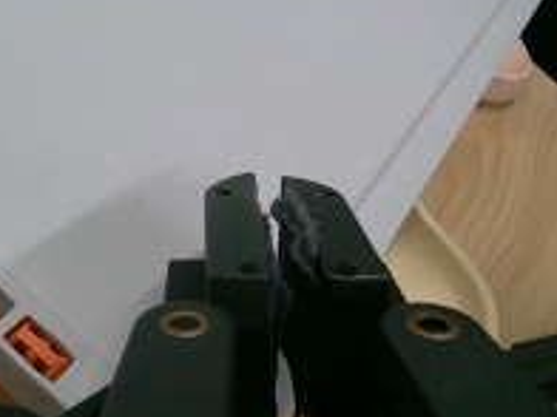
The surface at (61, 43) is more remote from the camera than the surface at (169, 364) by 2.2in.
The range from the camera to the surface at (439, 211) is 16.2in.
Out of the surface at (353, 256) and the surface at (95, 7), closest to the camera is the surface at (353, 256).
